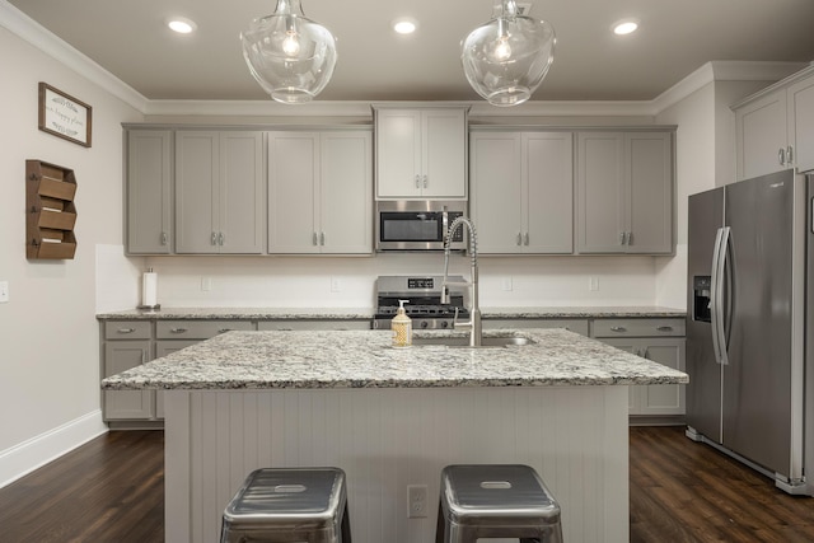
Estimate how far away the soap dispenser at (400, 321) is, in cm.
199.6
